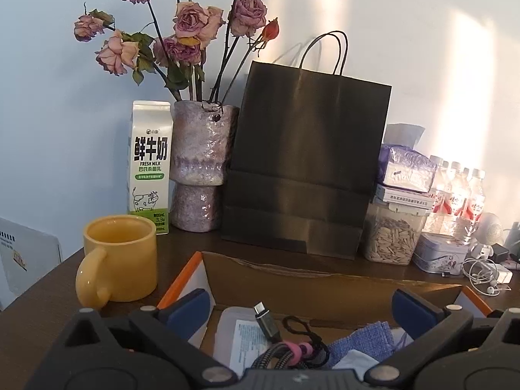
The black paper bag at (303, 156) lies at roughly 49.2 centimetres from the camera.
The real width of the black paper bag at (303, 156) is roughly 25.6 centimetres.
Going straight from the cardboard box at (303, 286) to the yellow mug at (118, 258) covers 20.7 centimetres.
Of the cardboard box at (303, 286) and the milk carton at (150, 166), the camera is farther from the milk carton.
